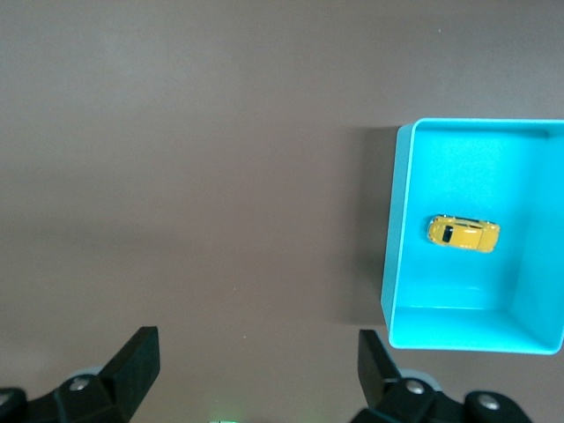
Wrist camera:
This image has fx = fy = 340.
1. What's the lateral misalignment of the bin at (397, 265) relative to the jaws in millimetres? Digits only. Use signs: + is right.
164
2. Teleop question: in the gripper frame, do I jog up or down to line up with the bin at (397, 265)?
down
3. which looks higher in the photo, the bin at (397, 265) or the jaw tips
the bin at (397, 265)
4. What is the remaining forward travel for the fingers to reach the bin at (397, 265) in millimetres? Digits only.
285
